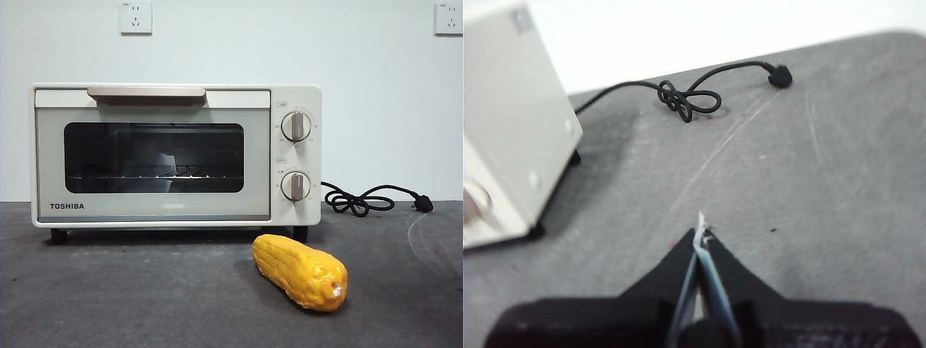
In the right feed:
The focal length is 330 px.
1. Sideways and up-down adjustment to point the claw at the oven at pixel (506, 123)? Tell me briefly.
18 cm to the left and 0 cm up.
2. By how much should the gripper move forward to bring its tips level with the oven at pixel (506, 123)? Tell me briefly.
19 cm forward.
